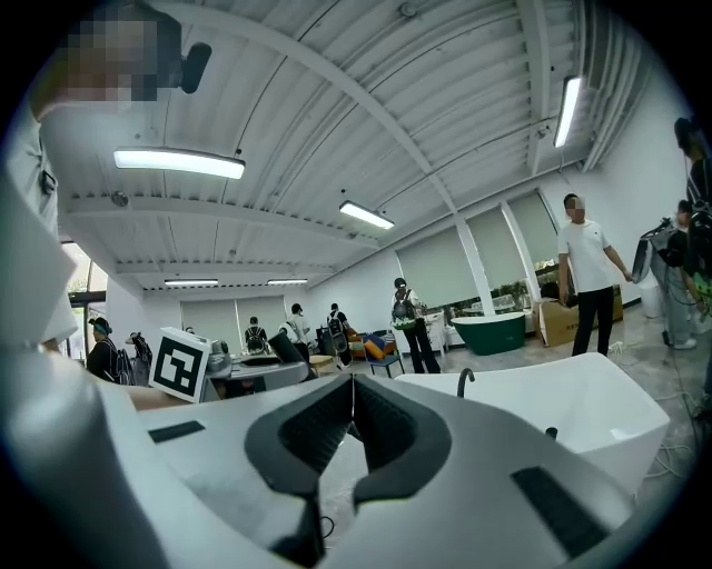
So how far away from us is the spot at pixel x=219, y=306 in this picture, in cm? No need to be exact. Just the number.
377
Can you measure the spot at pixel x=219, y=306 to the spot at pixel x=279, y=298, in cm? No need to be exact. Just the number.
170
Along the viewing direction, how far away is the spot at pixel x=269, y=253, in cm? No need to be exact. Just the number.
317
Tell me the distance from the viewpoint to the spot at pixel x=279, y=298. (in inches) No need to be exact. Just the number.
188
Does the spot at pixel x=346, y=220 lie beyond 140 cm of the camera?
Yep
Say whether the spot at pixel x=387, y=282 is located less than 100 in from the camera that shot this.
Nope
